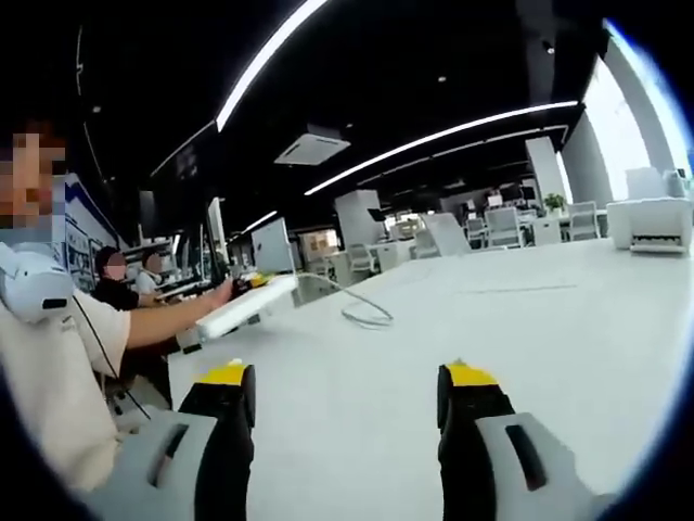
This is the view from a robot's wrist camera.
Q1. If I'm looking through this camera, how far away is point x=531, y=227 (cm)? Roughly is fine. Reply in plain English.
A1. Along the camera's viewing axis, point x=531, y=227 is 228 centimeters out.

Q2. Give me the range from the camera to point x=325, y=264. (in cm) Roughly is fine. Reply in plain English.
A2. The camera is separated from point x=325, y=264 by 507 centimeters.

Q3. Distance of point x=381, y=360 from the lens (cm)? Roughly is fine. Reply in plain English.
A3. The range from the camera to point x=381, y=360 is 29 centimeters.

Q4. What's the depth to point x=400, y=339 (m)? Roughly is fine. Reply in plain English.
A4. The range from the camera to point x=400, y=339 is 0.34 meters.

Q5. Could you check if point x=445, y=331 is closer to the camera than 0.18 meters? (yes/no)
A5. No.

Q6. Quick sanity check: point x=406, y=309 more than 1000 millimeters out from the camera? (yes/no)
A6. No.

